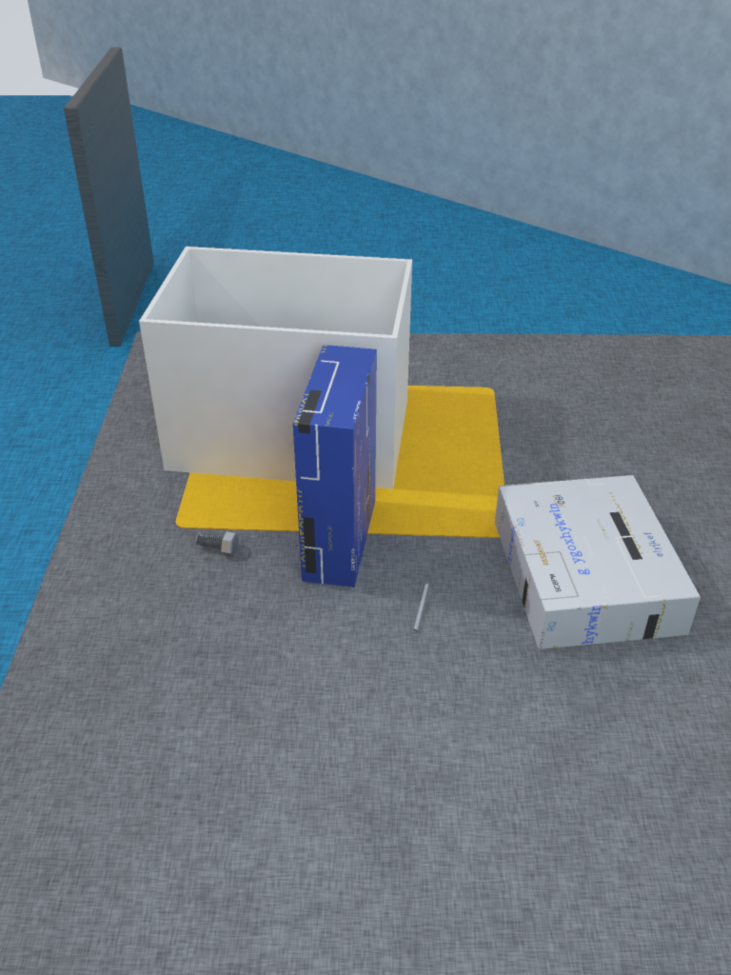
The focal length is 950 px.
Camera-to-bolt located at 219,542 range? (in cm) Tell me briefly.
About 111.3 centimetres from the camera.

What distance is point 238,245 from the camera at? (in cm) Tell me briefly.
Somewhere near 381.7 centimetres.

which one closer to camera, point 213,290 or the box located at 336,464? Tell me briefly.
The box located at 336,464 is the nearer one.

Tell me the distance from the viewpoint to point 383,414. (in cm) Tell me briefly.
114.4 centimetres.

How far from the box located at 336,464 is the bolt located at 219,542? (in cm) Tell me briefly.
~22.0 centimetres

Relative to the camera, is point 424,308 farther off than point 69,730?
Yes.

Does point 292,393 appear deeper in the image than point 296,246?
No.

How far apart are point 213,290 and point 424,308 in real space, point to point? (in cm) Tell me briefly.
Roughly 219.7 centimetres in a straight line.

